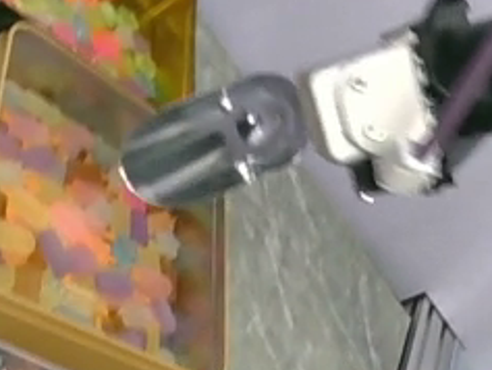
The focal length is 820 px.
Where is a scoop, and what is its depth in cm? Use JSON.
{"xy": [237, 131], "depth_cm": 45.1}
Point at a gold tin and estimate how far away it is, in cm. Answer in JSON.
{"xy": [11, 265], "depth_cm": 45.4}
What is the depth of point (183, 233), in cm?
58.8
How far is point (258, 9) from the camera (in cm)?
79.0
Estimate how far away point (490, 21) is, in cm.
38.4
